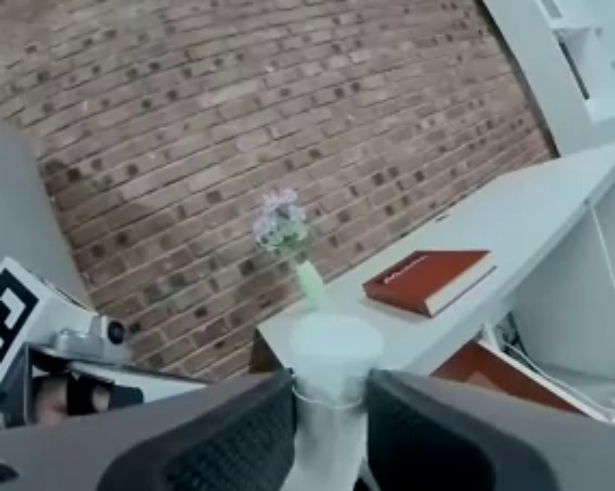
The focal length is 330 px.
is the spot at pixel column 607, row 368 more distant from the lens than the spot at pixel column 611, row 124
No.
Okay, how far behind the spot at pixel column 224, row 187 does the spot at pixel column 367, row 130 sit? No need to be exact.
Something like 7 inches.
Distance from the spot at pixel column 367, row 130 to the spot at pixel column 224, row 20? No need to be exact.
~27 inches
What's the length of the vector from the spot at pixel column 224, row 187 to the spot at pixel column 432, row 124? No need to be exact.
Close to 36 inches.
